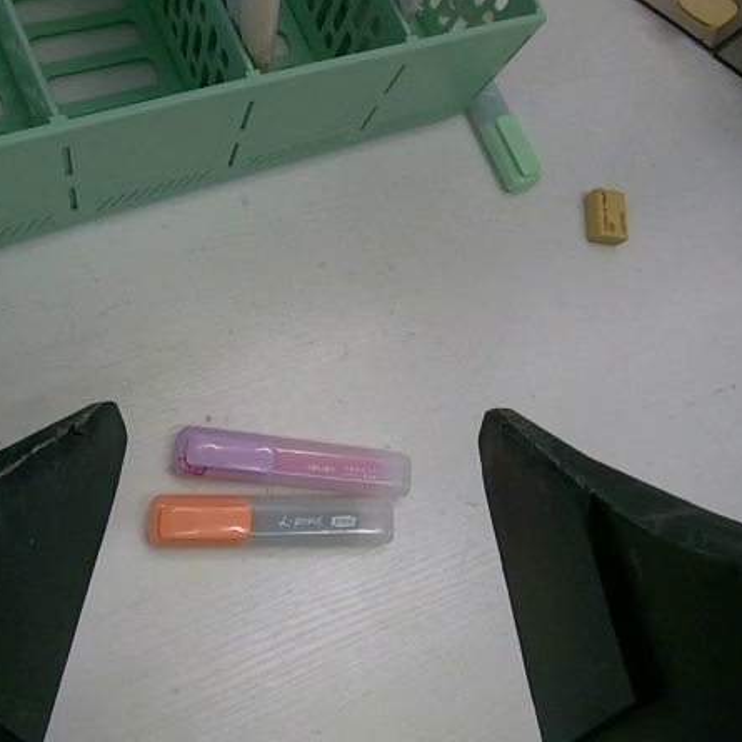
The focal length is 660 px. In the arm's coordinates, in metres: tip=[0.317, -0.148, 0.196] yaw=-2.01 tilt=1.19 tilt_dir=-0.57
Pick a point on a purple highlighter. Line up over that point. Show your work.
Purple highlighter: at (289, 461)
Spot straight below the gripper: (200, 481)
Offset right in the image ~ 0.041 m
Offset up in the image ~ 0.012 m
Image right, in the arm's axes = (cos(yaw), sin(yaw)) = (cos(-2.01), sin(-2.01)) = (-0.425, -0.905)
Image up, in the arm's axes = (-sin(yaw), cos(yaw)) = (0.905, -0.425)
Move = offset right * image right + offset up * image up = 0.041 * (-0.425, -0.905) + 0.012 * (0.905, -0.425) = (-0.007, -0.042) m
Target = tip + move = (0.317, -0.148) + (-0.007, -0.042) = (0.310, -0.190) m
Length of the move = sqrt((-0.007)**2 + (-0.042)**2) = 0.043 m
Already lined up (within 0.02 m)? 0.043 >= 0.02, so no
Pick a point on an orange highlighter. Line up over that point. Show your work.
Orange highlighter: at (270, 519)
Spot straight below the gripper: (200, 481)
Offset right in the image ~ 0.033 m
Offset up in the image ~ -0.016 m
Image right, in the arm's axes = (cos(yaw), sin(yaw)) = (cos(-2.01), sin(-2.01)) = (-0.425, -0.905)
Image up, in the arm's axes = (-sin(yaw), cos(yaw)) = (0.905, -0.425)
Move = offset right * image right + offset up * image up = 0.033 * (-0.425, -0.905) + (-0.016) * (0.905, -0.425) = (-0.029, -0.023) m
Target = tip + move = (0.317, -0.148) + (-0.029, -0.023) = (0.288, -0.171) m
Length of the move = sqrt((-0.029)**2 + (-0.023)**2) = 0.037 m
Already lined up (within 0.02 m)? 0.037 >= 0.02, so no
